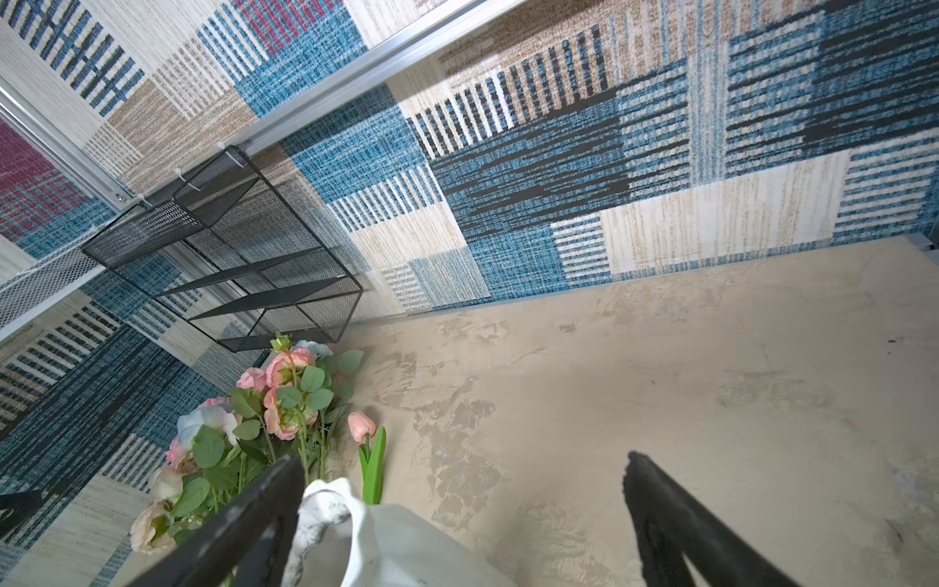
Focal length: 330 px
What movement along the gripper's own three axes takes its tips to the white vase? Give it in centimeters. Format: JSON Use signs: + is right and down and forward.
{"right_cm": -4.8, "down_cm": 7.5, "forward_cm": 2.2}
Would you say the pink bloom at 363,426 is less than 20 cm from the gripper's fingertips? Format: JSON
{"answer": false}
